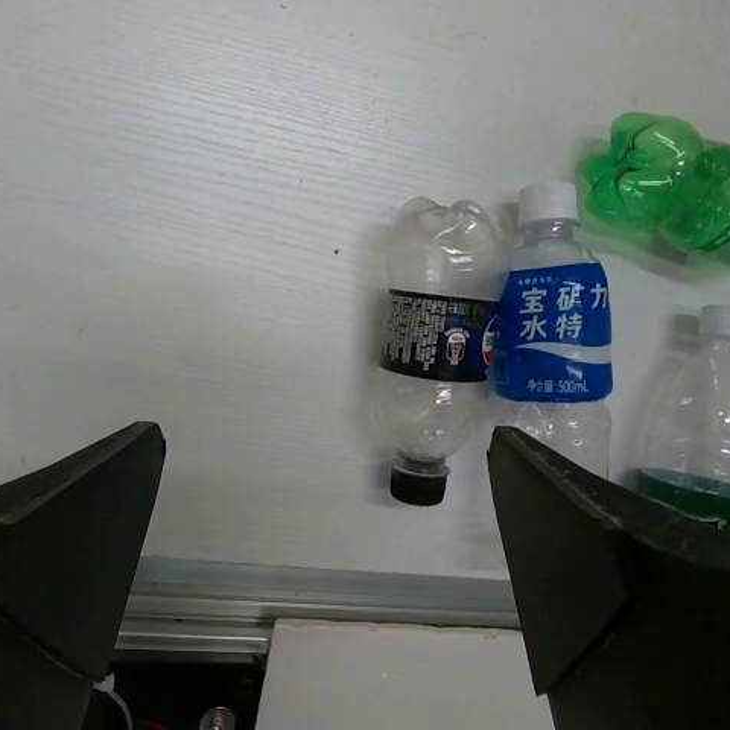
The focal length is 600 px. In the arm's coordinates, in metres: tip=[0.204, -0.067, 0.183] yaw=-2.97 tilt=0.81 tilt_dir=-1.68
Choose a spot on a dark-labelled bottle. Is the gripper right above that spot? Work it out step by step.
Dark-labelled bottle: at (440, 353)
Going straight down, the gripper lands at: (243, 366)
Gap right in the picture ≈ 0.086 m
Gap up in the picture ≈ 0.010 m
Picture right, in the arm's axes = (cos(yaw), sin(yaw)) = (cos(-2.97), sin(-2.97)) = (-0.985, -0.171)
Picture up, in the arm's axes = (-sin(yaw), cos(yaw)) = (0.171, -0.985)
Move = gap right × picture right + gap up × picture up = 0.086 × (-0.985, -0.171) + 0.010 × (0.171, -0.985) = (-0.083, -0.025) m
Target = tip + move = (0.204, -0.067) + (-0.083, -0.025) = (0.121, -0.092) m
Length of the move = √((-0.083)² + (-0.025)²) = 0.087 m
Lined up (within 0.02 m)? 0.087 ≥ 0.02, so no
